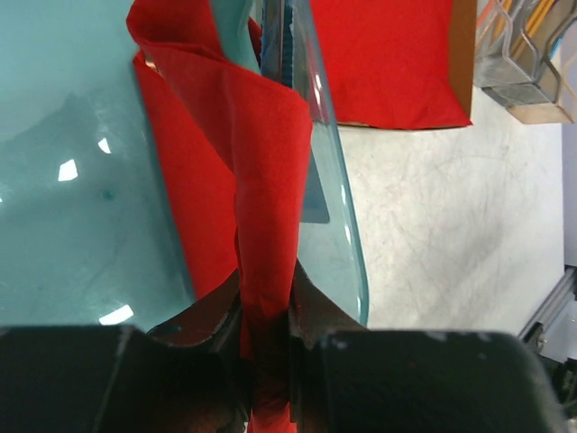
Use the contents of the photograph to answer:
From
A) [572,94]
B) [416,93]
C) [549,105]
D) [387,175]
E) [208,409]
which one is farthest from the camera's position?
[572,94]

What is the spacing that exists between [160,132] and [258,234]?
0.564 ft

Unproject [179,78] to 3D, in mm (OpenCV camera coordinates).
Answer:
(-27, -36, 88)

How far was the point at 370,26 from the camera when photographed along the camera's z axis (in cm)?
29.7

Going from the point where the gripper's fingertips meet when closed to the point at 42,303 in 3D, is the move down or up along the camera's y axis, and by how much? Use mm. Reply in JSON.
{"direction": "down", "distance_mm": 33}

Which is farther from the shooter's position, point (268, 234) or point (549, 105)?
point (549, 105)

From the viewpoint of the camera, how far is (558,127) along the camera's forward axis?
0.647 meters

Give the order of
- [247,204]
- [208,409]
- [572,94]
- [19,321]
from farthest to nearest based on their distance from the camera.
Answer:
1. [572,94]
2. [19,321]
3. [247,204]
4. [208,409]

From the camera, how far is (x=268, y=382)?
9.8 cm

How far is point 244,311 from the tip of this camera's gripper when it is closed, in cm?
5.8

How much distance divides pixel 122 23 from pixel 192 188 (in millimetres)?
108

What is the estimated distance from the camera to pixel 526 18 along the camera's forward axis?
0.433 m

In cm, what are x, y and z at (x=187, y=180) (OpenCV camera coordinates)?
(-6.6, -2.6, 23.4)

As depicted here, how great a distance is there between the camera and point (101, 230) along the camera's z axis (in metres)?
0.226

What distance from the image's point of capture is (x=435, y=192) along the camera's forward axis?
44.0 centimetres

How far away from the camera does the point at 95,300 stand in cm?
22.9

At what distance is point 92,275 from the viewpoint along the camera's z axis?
226 mm

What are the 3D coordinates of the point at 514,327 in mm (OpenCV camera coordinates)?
(419, 196, 645)

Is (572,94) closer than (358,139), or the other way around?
(358,139)

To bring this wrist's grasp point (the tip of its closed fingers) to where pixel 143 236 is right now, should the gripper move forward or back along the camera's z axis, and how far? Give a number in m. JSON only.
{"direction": "forward", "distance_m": 0.092}

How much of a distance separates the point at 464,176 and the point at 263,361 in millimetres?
463

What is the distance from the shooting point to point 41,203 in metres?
0.206

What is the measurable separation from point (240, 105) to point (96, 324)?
0.214 metres

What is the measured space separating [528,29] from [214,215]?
0.468 m

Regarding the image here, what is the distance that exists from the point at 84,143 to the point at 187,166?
6.3cm

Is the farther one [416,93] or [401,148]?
[401,148]

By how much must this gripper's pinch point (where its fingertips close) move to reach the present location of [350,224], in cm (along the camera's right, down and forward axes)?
(6.9, -1.3, 20.9)
